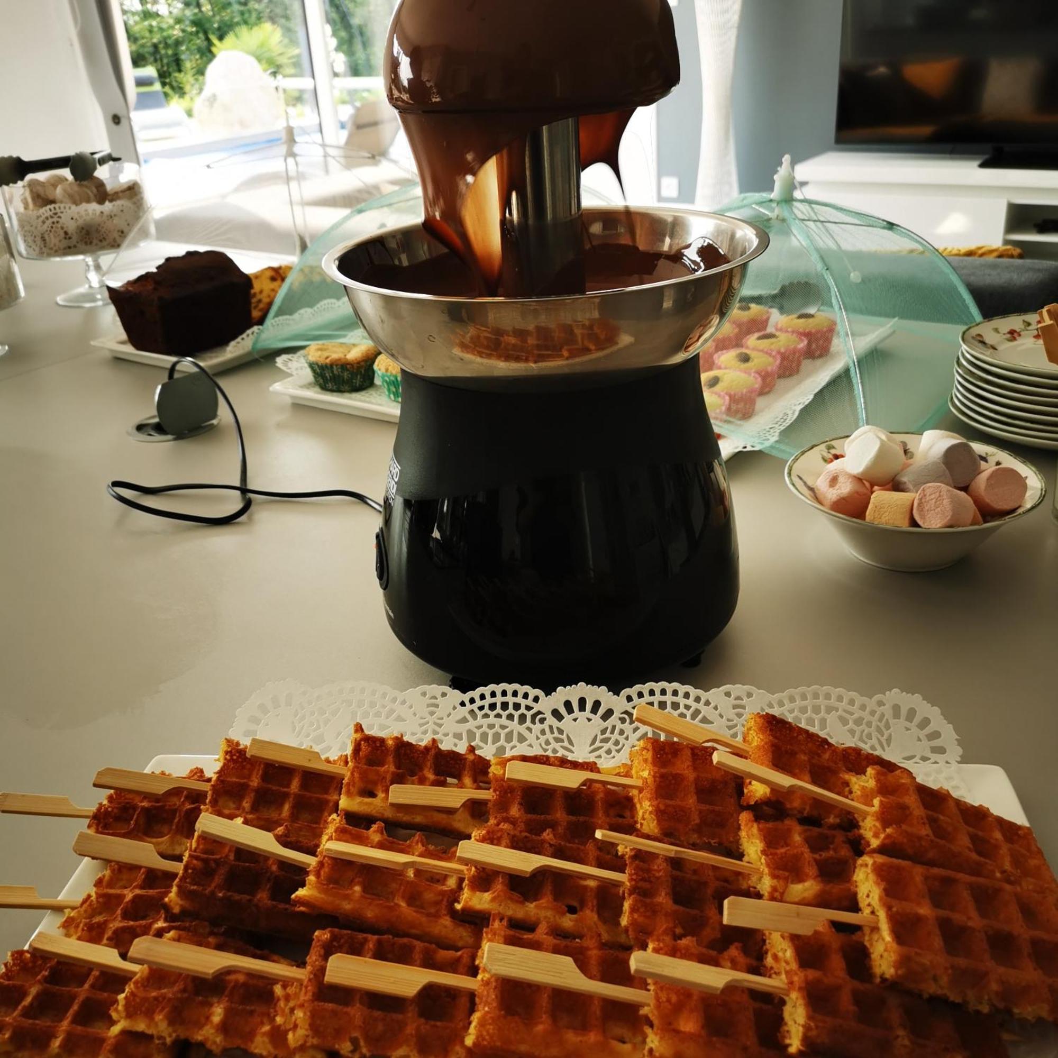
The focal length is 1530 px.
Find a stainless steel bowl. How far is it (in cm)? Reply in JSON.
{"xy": [513, 321], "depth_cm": 69.1}
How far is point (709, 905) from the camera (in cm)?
65.8
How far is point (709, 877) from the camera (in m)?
0.668
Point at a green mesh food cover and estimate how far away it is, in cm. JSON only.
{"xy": [833, 327], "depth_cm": 106.7}
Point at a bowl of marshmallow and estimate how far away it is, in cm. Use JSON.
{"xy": [913, 494], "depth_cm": 88.0}
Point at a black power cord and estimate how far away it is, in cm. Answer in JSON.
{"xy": [221, 488], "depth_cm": 106.7}
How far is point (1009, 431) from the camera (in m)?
1.026
